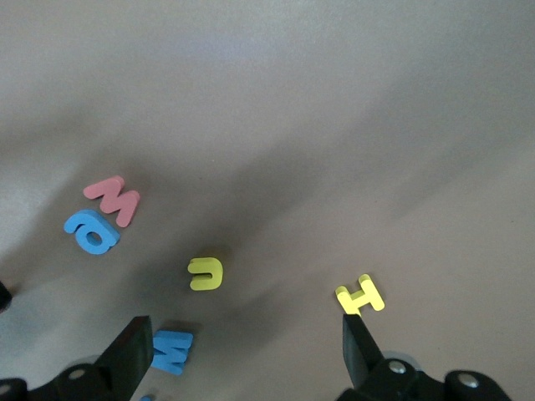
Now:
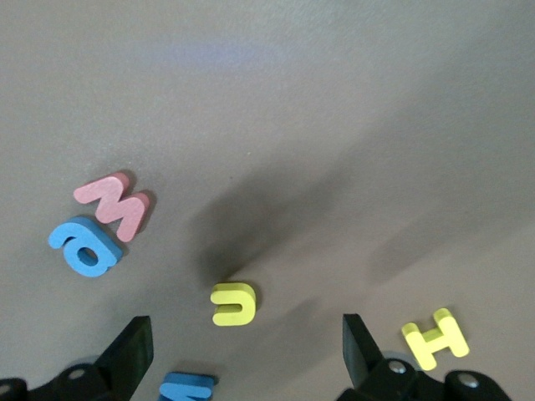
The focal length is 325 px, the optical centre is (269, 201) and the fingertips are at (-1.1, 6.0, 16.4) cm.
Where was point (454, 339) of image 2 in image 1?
[373, 297]
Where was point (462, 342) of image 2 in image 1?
[379, 298]
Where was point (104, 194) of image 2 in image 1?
[106, 191]
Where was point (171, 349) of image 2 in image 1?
[159, 310]
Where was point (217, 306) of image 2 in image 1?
[193, 275]
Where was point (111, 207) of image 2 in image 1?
[112, 201]
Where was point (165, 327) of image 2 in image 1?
[153, 293]
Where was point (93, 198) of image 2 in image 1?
[98, 194]
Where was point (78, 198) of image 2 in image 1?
[86, 195]
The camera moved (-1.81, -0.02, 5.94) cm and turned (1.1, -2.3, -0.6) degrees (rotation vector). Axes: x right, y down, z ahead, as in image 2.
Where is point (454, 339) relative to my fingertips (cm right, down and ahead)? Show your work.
In image 1: (373, 297)
Lens distortion: small
Without the rotation = (373, 297) rotated by (-1.1, 2.3, 0.6) degrees = (387, 306)
Disparity in x = 387 - 454 = -67 px
Pixels from centre = 387 - 269 = 118 px
Depth = (focal length × move right - pixels from centre × move ahead) / disparity = (325 × (-1.81) - 118 × 5.94) / (-67) = (-588.25 - 700.92) / (-67) = -1289.17 / (-67) = 19.2 cm
Right of the camera ≈ 11.0 cm
Down from the camera ≈ 8.3 cm
Offset = (right, down, depth) - fingertips = (11.0, 8.3, 19.2) - (-1.1, 6.0, 16.4) = (12.1, 2.3, 2.8) cm
Between the fingers? no
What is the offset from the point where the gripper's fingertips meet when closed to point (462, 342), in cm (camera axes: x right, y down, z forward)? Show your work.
In image 1: (379, 298)
Lens distortion: small
Without the rotation = (379, 298) rotated by (-1.1, 2.3, 0.6) degrees = (393, 308)
Disparity in x = 393 - 462 = -69 px
Pixels from centre = 393 - 269 = 124 px
Depth = (focal length × move right - pixels from centre × move ahead) / disparity = (325 × (-1.81) - 124 × 5.94) / (-69) = (-588.25 - 736.56) / (-69) = -1324.81 / (-69) = 19.2 cm
Right of the camera ≈ 11.6 cm
Down from the camera ≈ 8.4 cm
Offset = (right, down, depth) - fingertips = (11.6, 8.4, 19.2) - (-1.1, 6.0, 16.4) = (12.7, 2.4, 2.8) cm
Between the fingers? no
